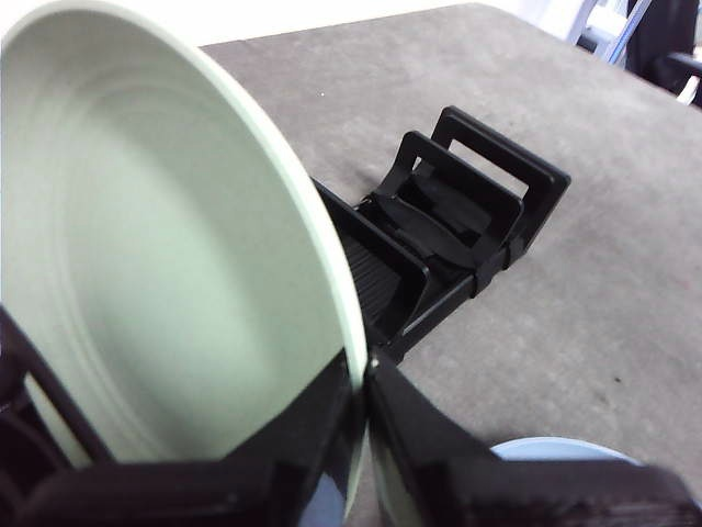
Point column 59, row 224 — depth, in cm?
17.7 cm
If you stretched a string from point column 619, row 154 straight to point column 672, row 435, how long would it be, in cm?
38.6 cm
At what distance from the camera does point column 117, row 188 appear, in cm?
16.2 cm
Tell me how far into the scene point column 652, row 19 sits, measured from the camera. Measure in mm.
1410 mm
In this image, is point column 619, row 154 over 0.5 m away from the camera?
Yep
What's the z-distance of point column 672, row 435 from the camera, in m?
0.328 m
